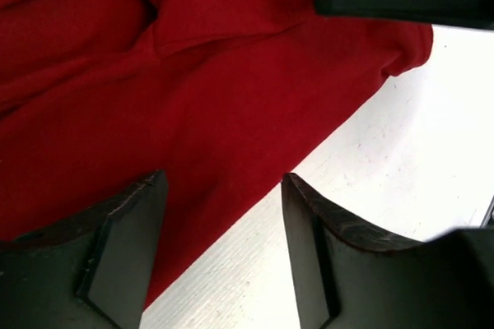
Measured only along the gripper's pointing direction, how far away from the fingertips is the red cloth located at (217, 92), in m?
0.04 m or so.
